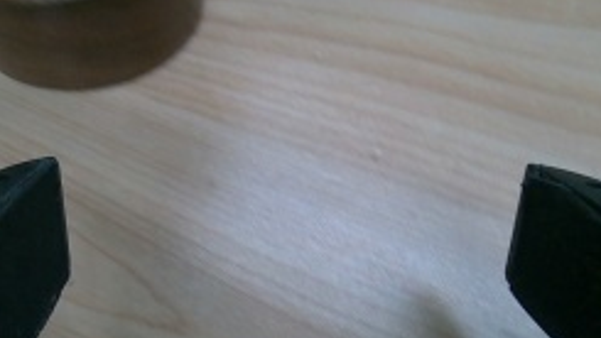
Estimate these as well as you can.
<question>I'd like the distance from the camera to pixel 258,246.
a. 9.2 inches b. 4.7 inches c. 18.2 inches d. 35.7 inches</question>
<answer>b</answer>
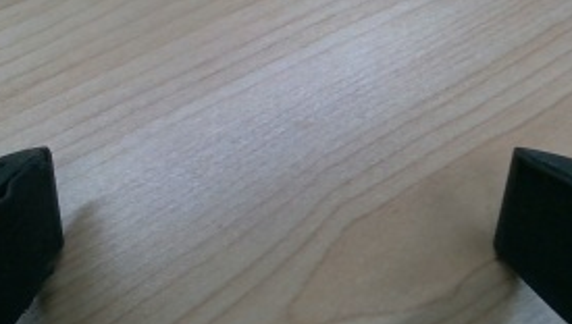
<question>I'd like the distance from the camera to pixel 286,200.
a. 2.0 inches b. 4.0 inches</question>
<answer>b</answer>
